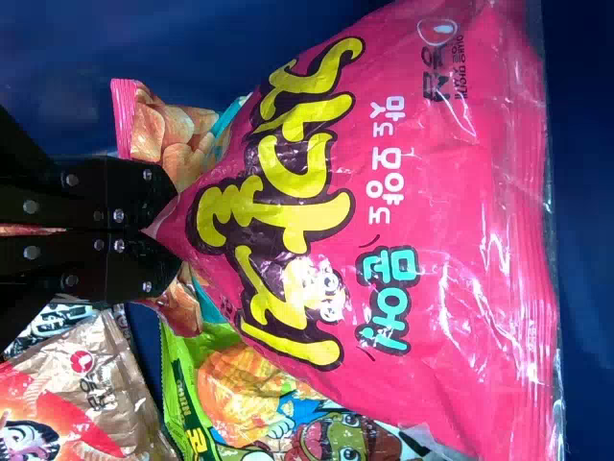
1. Range to the surface at 563,101, in m?
roughly 0.170 meters
2. i need the depth for the surface at 575,160
I need it in m.
roughly 0.173 meters
3. What distance is the surface at 567,216 from the camera at, in m?
roughly 0.186 meters
